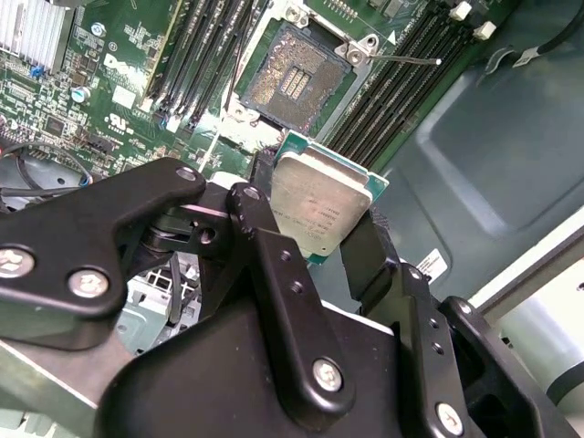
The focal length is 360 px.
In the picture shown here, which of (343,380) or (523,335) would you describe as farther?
(523,335)

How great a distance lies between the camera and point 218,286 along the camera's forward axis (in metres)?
0.102

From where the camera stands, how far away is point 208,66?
0.231 metres

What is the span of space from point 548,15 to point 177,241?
224 millimetres

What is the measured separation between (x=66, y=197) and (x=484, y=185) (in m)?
0.184

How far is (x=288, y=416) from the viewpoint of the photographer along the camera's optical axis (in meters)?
0.061

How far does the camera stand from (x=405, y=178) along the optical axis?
24.7 centimetres

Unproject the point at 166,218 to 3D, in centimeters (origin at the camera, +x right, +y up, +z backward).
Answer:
(-3.5, -0.1, -10.1)

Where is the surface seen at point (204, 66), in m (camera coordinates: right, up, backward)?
(-0.055, 0.096, -0.231)

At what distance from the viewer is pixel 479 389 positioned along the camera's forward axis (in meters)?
0.098

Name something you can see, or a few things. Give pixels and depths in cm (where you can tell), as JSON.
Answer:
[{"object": "cpu", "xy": [319, 203], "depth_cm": 14.9}, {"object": "thin wire lever", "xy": [417, 60]}]

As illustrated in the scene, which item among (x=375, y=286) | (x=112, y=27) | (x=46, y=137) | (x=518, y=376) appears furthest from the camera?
(x=46, y=137)

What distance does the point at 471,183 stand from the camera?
0.193 meters

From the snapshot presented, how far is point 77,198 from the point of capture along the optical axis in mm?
77

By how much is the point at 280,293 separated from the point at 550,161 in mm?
148

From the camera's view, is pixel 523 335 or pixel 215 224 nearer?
pixel 215 224

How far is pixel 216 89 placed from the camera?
0.791 feet

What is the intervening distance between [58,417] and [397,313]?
83mm
